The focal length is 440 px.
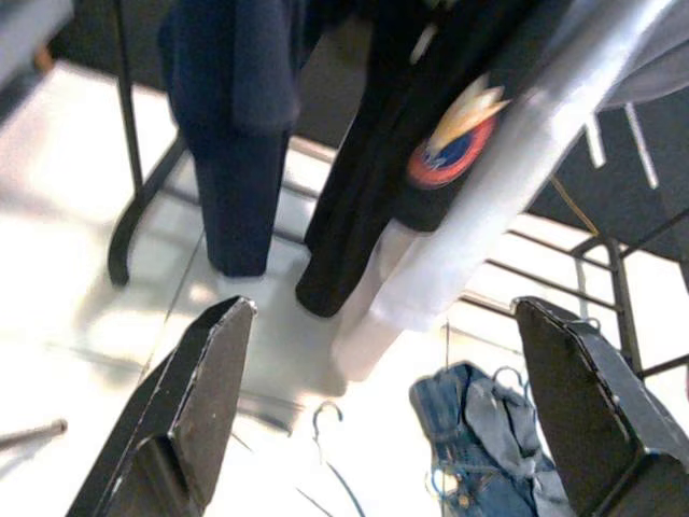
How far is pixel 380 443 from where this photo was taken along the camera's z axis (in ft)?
2.61

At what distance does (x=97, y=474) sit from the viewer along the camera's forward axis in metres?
0.06

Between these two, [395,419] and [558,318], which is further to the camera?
[395,419]

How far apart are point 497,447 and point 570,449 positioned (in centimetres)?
81.8

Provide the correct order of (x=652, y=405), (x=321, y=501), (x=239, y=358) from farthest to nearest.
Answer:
(x=321, y=501), (x=239, y=358), (x=652, y=405)

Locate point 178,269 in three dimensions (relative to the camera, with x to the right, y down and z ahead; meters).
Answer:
(-0.340, 0.022, 0.892)

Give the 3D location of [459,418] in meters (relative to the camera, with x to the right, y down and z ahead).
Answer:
(0.225, 0.309, 0.834)

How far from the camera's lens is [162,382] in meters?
0.07

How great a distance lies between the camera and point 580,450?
80 millimetres

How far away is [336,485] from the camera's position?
740 millimetres

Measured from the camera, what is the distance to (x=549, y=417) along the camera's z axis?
91 millimetres

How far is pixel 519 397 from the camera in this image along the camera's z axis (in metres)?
0.83

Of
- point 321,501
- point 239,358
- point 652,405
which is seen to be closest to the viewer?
point 652,405

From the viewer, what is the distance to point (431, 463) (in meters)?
0.79

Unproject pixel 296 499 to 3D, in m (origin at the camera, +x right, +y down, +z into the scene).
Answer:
(-0.077, 0.400, 0.717)

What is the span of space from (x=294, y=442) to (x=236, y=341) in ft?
2.44

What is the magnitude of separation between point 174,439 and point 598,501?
70 mm

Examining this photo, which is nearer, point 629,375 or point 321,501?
point 629,375

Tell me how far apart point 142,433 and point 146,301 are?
858mm

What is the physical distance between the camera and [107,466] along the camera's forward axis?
0.06 m

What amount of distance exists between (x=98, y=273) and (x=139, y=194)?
7.43 inches

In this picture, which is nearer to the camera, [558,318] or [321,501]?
[558,318]

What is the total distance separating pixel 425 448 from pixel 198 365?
824 mm
